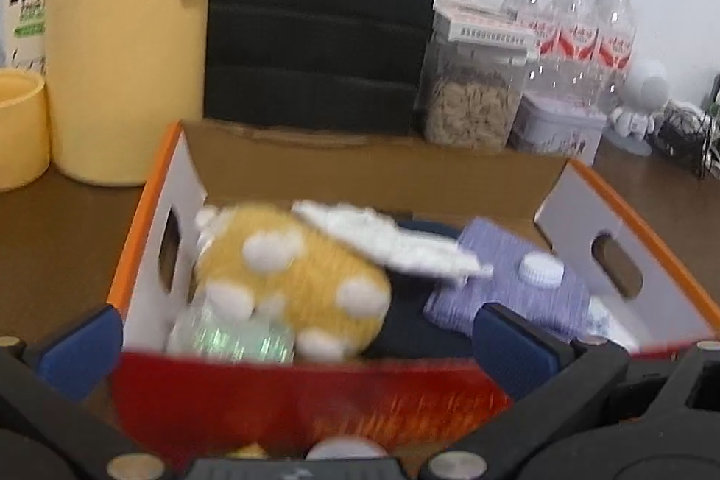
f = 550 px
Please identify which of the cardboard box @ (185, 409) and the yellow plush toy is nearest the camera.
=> The cardboard box.
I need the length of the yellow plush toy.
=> 98 millimeters.
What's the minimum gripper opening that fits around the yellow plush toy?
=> 50 millimeters.
